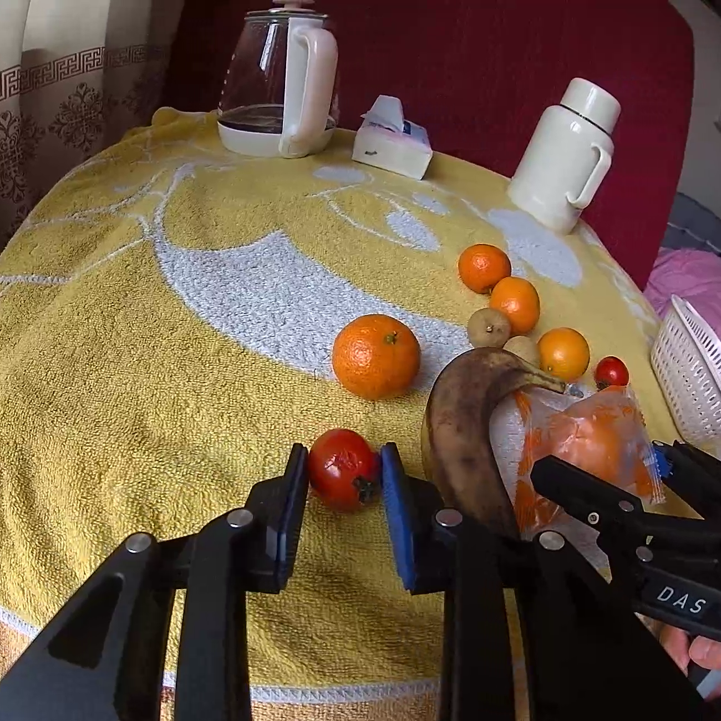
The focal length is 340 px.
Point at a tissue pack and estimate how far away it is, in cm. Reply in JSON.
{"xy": [392, 142], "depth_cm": 33.6}
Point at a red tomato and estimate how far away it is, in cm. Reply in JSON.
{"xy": [345, 469], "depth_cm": 10.9}
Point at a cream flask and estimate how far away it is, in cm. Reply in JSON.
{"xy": [564, 156], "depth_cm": 32.7}
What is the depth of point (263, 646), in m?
0.084
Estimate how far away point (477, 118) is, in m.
0.700
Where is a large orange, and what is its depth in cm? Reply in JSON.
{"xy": [376, 356], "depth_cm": 14.1}
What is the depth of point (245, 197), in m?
0.251
